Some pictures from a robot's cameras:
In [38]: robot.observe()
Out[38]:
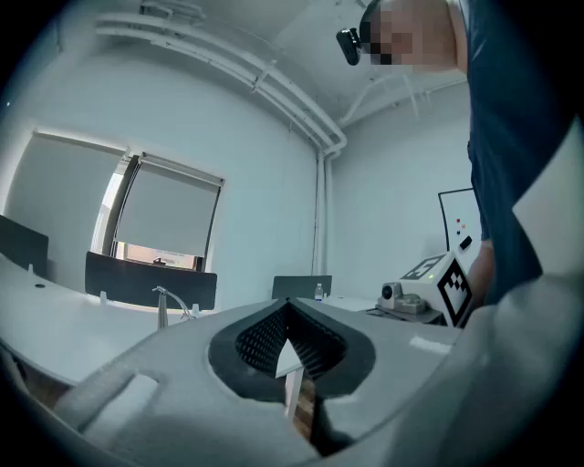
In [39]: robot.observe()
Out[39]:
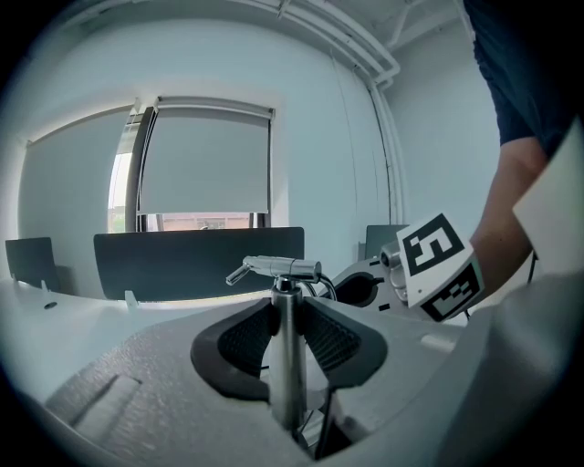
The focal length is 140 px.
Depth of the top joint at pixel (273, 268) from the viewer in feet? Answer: 0.3
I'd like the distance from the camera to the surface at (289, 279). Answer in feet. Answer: 0.3
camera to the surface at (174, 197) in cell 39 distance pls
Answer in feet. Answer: 1.9
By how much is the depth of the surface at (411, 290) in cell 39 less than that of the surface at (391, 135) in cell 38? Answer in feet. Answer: 4.3
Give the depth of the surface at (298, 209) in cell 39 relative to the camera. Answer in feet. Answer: 2.2
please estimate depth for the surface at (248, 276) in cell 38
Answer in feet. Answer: 3.4
